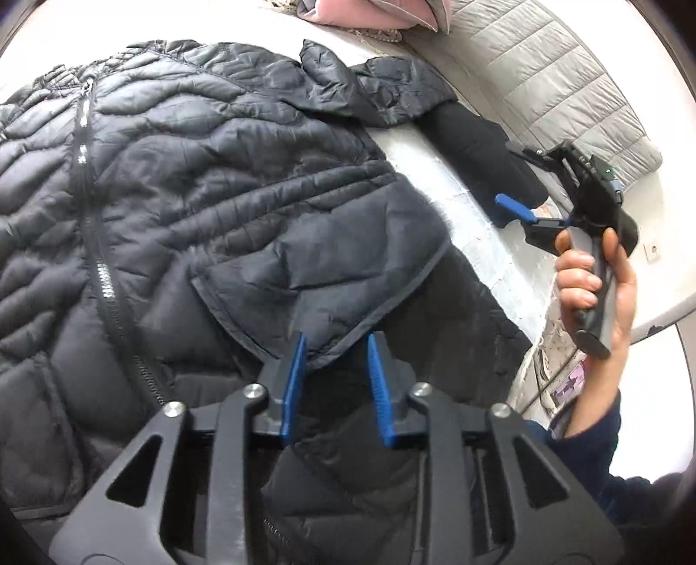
Comparing how far the surface at [327, 108] and the surface at [356, 269] are from the camera, the farther is the surface at [327, 108].
The straight-line distance between the black quilted puffer jacket located at [183, 183] and the surface at [327, 108] is 0.215m.
The z-distance from the camera to the black quilted puffer jacket located at [183, 183] is 0.181m.
The surface at [568, 301] sits 0.187m from the camera.
Between the surface at [272, 500] and the surface at [408, 246], the one that lies farther from the camera is the surface at [408, 246].
